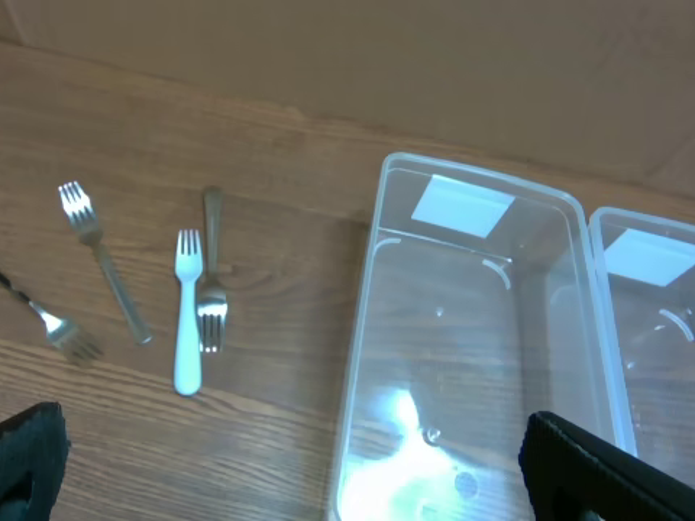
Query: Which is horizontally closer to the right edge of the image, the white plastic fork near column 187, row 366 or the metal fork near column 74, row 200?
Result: The white plastic fork.
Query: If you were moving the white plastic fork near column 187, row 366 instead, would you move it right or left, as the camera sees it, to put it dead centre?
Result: Right.
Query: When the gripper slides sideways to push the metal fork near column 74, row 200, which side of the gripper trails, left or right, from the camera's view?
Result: Right.
